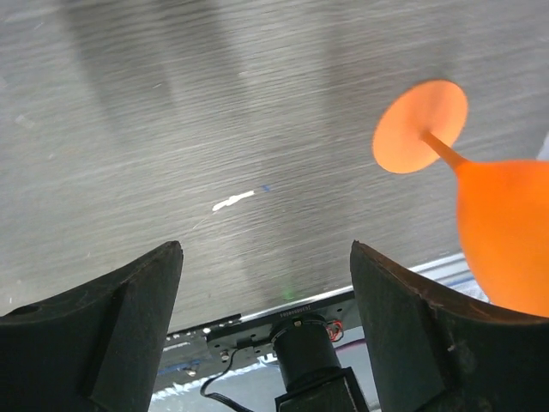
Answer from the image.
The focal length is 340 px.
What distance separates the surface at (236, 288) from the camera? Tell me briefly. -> Looks like 32.0 cm.
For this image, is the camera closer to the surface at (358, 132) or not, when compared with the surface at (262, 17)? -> No
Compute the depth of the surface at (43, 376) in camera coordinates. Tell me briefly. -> I'd say 6.1 cm.
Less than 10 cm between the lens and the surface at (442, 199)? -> No
